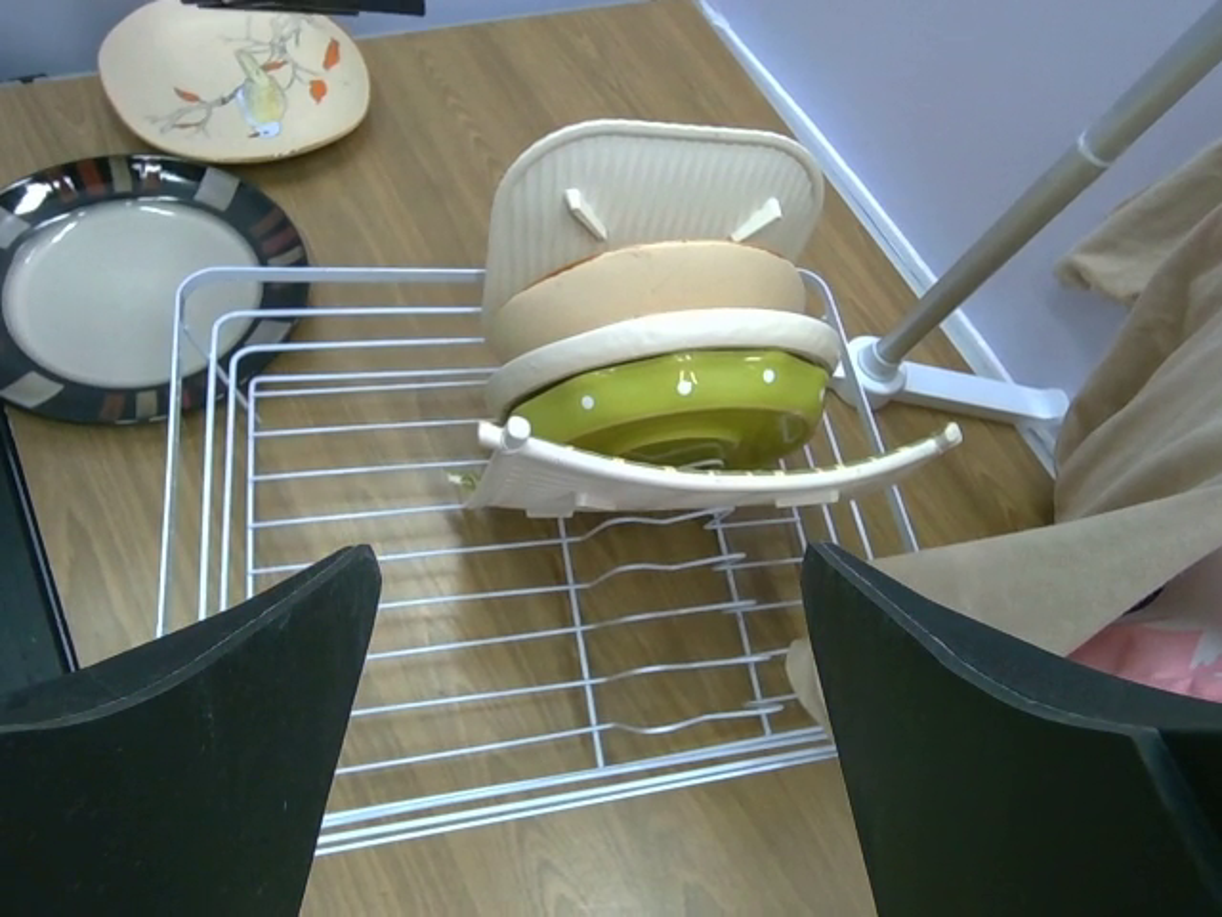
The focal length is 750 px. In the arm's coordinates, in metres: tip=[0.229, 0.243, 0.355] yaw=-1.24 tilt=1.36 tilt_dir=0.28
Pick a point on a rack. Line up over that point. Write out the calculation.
Rack: pixel (583, 660)
Spot straight below the gripper: (475, 755)
Offset right in the image ≈ 0.063 m
Offset up in the image ≈ 0.057 m
Image right, in the arm's axes = (cos(yaw), sin(yaw)) = (cos(-1.24), sin(-1.24)) = (0.325, -0.946)
Image up, in the arm's axes = (-sin(yaw), cos(yaw)) = (0.946, 0.325)
Move = offset right × image right + offset up × image up = 0.063 × (0.325, -0.946) + 0.057 × (0.946, 0.325) = (0.074, -0.041) m
Goal = tip + move = (0.229, 0.243) + (0.074, -0.041) = (0.303, 0.202) m
Distance to move = √(0.074² + (-0.041)²) = 0.085 m
Already lined up (within 0.02 m)? 0.085 ≥ 0.02, so no
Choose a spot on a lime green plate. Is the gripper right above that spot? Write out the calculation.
Lime green plate: pixel (701, 409)
Spot straight below the gripper: (475, 755)
Offset right in the image ≈ 0.087 m
Offset up in the image ≈ 0.140 m
Image right, in the arm's axes = (cos(yaw), sin(yaw)) = (cos(-1.24), sin(-1.24)) = (0.325, -0.946)
Image up, in the arm's axes = (-sin(yaw), cos(yaw)) = (0.946, 0.325)
Move = offset right × image right + offset up × image up = 0.087 × (0.325, -0.946) + 0.140 × (0.946, 0.325) = (0.161, -0.037) m
Goal = tip + move = (0.229, 0.243) + (0.161, -0.037) = (0.390, 0.206) m
Distance to move = √(0.161² + (-0.037)²) = 0.165 m
Lined up (within 0.02 m)? 0.165 ≥ 0.02, so no
